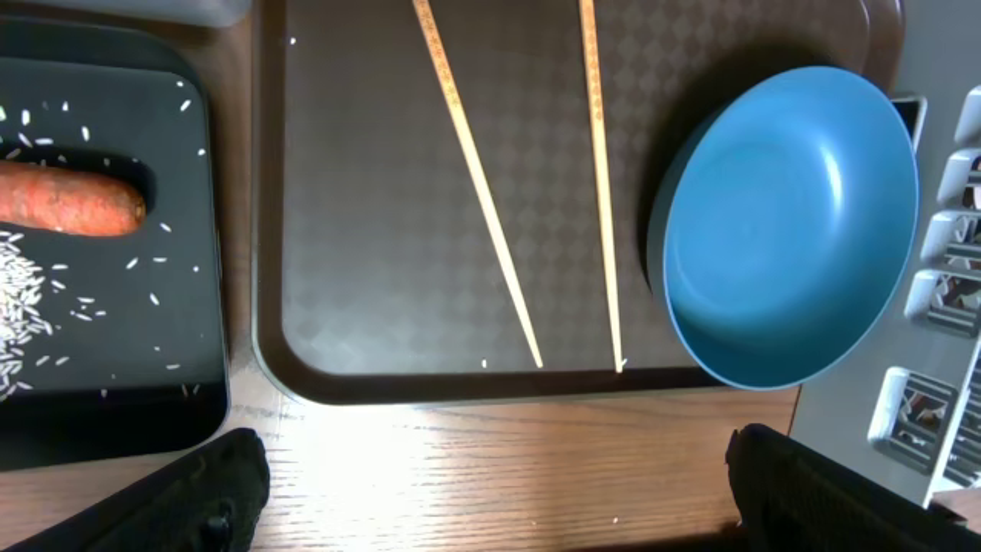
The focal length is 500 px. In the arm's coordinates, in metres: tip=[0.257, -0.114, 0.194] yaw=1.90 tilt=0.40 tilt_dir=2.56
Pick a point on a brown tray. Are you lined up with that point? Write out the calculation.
Brown tray: at (383, 312)
Spot straight below the gripper: (379, 264)
Gap right in the image ≈ 0.002 m
Gap up in the image ≈ -0.028 m
Image right, in the arm's axes = (cos(yaw), sin(yaw)) = (cos(1.90), sin(1.90)) = (-0.323, 0.946)
Image up, in the arm's axes = (-sin(yaw), cos(yaw)) = (-0.946, -0.323)
Move = gap right · image right + gap up · image up = 0.002 · (-0.323, 0.946) + (-0.028) · (-0.946, -0.323) = (0.026, 0.011) m
New position = tip + move = (0.257, -0.114) + (0.026, 0.011) = (0.283, -0.103) m
Distance to move = √(0.026² + 0.011²) = 0.028 m
Lined up (within 0.02 m)? 0.028 ≥ 0.02, so no
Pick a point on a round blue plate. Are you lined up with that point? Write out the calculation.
Round blue plate: at (788, 238)
Spot straight below the gripper: (379, 264)
Gap right in the image ≈ 0.292 m
Gap up in the image ≈ 0.005 m
Image right, in the arm's axes = (cos(yaw), sin(yaw)) = (cos(1.90), sin(1.90)) = (-0.323, 0.946)
Image up, in the arm's axes = (-sin(yaw), cos(yaw)) = (-0.946, -0.323)
Move = gap right · image right + gap up · image up = 0.292 · (-0.323, 0.946) + 0.005 · (-0.946, -0.323) = (-0.099, 0.275) m
New position = tip + move = (0.257, -0.114) + (-0.099, 0.275) = (0.158, 0.161) m
Distance to move = √((-0.099)² + 0.275²) = 0.292 m
Lined up (within 0.02 m)? 0.292 ≥ 0.02, so no
